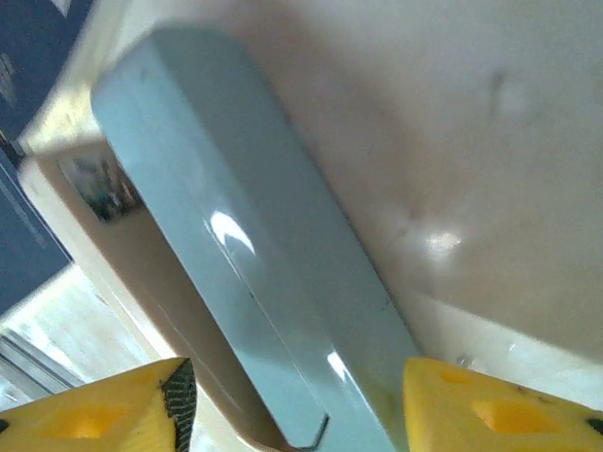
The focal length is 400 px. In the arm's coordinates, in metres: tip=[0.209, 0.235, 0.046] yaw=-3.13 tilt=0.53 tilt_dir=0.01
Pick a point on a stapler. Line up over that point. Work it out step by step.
Stapler: at (244, 272)
Where the gripper would land: (300, 373)
Gap right in the picture ≈ -0.014 m
Gap up in the picture ≈ 0.024 m
Picture right, in the arm's axes = (cos(yaw), sin(yaw)) = (cos(-3.13), sin(-3.13)) = (-1.000, -0.012)
Picture up, in the arm's axes = (-sin(yaw), cos(yaw)) = (0.012, -1.000)
Move = gap right × picture right + gap up × picture up = -0.014 × (-1.000, -0.012) + 0.024 × (0.012, -1.000) = (0.014, -0.024) m
New position = tip + move = (0.209, 0.235) + (0.014, -0.024) = (0.223, 0.211) m
Length of the move = √(0.014² + (-0.024)²) = 0.028 m
Lined up to begin with (within 0.02 m)? 0.028 ≥ 0.02, so no
